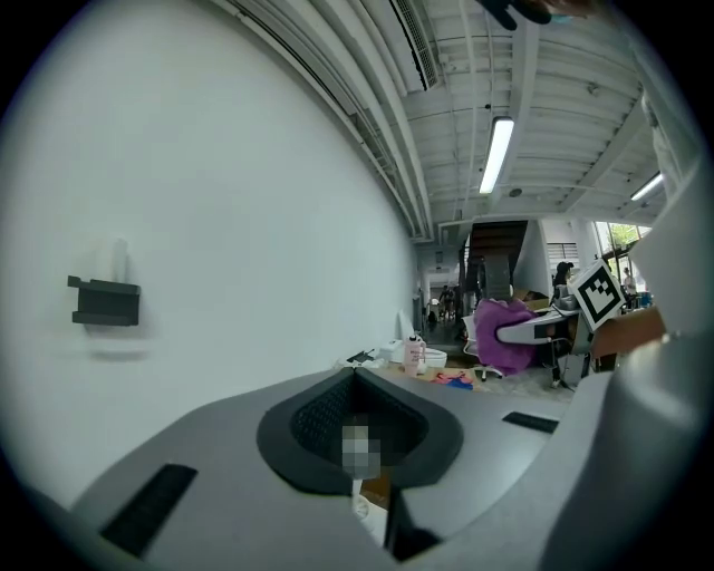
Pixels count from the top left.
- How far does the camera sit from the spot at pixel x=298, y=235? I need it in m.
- 0.651 m
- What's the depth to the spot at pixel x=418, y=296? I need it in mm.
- 2921 mm
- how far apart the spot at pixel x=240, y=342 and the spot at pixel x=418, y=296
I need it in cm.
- 291.3 cm
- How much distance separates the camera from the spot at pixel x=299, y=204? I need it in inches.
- 25.7 in
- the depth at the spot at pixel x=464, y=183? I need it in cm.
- 178.3 cm
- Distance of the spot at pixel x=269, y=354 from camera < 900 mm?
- Yes
